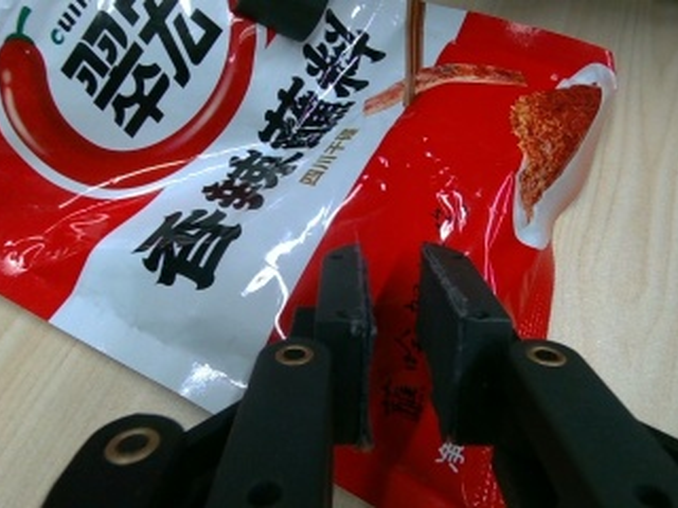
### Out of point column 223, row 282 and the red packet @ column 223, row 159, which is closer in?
point column 223, row 282

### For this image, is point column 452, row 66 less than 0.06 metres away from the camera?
no

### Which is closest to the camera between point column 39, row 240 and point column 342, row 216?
point column 342, row 216

